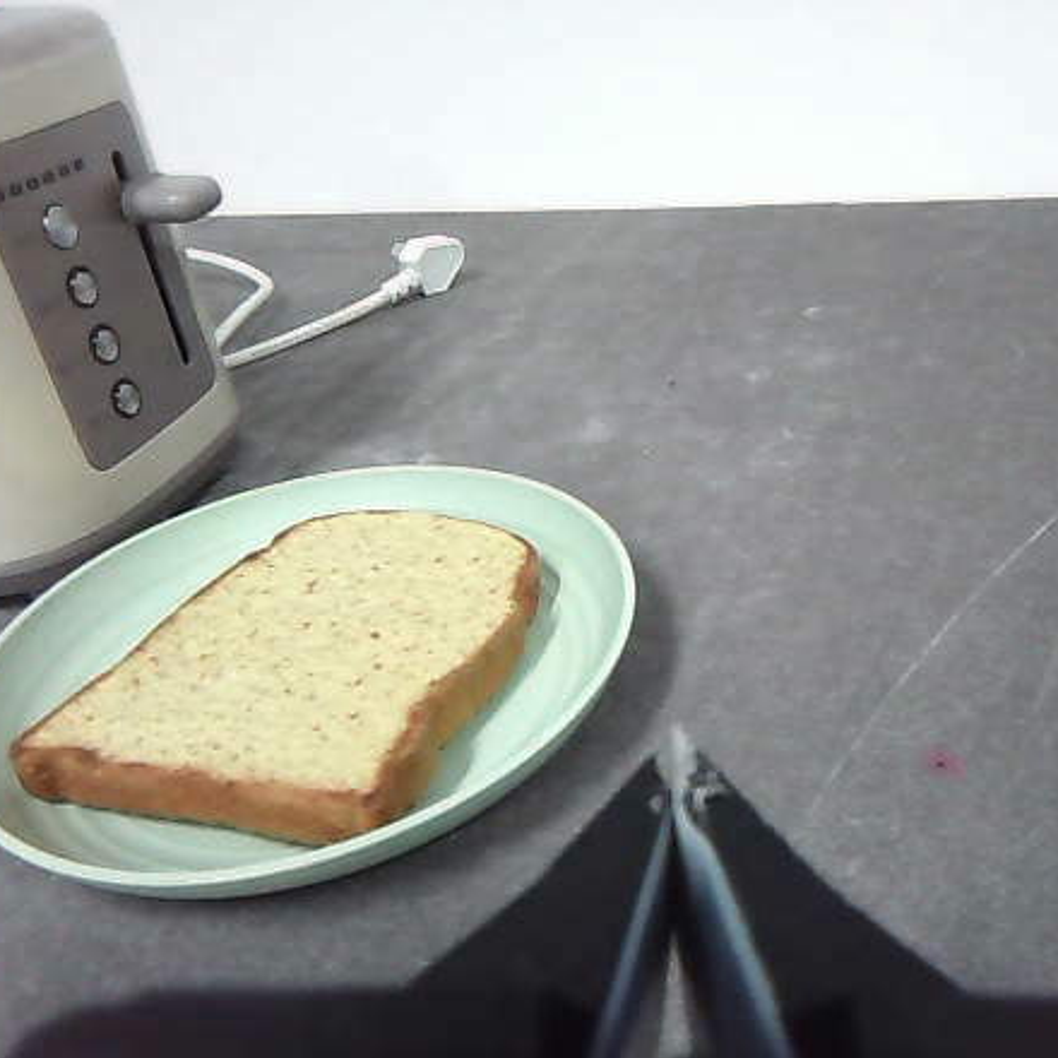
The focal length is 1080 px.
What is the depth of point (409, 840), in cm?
26.5
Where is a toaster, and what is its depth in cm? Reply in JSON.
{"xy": [63, 414], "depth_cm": 36.7}
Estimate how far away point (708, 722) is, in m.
0.32
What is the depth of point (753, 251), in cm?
66.4
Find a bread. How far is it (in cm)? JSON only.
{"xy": [299, 696], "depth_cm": 30.5}
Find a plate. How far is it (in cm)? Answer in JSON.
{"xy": [111, 602], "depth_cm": 36.2}
